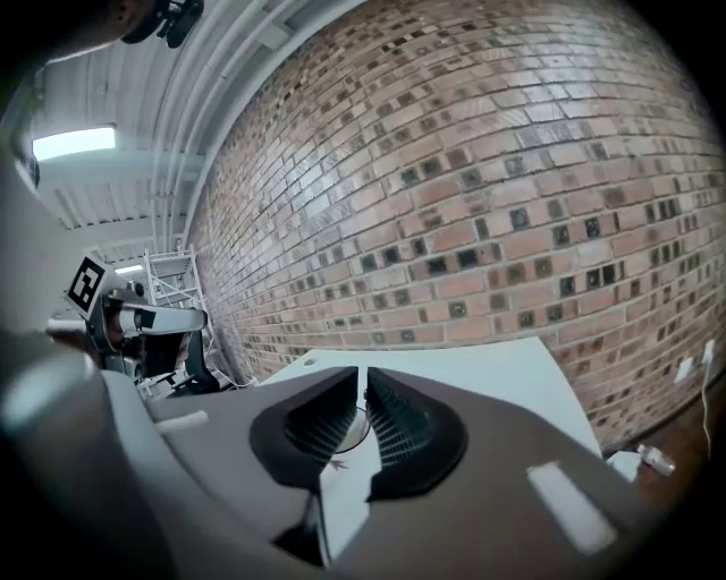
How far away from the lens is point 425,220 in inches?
15.84

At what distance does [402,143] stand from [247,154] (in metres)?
0.914

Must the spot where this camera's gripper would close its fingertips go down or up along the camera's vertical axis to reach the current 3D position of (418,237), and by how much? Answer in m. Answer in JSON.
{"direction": "up", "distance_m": 0.178}

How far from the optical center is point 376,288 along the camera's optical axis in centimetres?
51.3

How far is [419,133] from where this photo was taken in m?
0.350

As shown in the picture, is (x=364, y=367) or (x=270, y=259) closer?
(x=364, y=367)

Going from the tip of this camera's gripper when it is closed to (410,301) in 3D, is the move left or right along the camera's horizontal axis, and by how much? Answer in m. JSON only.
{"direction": "right", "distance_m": 0.134}

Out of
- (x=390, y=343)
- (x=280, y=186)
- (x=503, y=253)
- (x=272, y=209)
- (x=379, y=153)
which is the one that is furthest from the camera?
(x=272, y=209)

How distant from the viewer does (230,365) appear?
1.679m

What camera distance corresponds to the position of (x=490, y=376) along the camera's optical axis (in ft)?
0.925

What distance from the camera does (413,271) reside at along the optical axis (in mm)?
447

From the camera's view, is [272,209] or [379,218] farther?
[272,209]

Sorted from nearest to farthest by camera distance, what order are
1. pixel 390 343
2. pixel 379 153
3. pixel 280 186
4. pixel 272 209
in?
pixel 379 153
pixel 390 343
pixel 280 186
pixel 272 209

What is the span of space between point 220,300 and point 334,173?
1.555 metres

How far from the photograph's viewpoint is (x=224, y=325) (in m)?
1.420

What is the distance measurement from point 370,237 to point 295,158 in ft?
1.551

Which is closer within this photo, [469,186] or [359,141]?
[469,186]

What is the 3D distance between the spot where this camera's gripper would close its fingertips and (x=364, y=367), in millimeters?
425

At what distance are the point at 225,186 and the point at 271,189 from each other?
26.57 inches

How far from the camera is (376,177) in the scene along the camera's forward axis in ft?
1.429

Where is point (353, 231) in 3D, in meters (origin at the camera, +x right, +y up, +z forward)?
(-0.035, 0.166, 0.509)

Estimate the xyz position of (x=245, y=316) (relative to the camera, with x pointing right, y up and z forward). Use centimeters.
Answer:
(-83.1, -21.5, 104.8)

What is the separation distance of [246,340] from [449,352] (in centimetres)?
137.3

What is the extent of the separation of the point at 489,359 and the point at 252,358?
1.519m

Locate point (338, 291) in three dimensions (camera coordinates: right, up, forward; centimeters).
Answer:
(-9.0, -2.0, 58.7)

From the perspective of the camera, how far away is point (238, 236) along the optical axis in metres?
0.886

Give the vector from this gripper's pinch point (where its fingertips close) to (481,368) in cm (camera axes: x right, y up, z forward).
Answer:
(26.5, -13.1, 20.9)
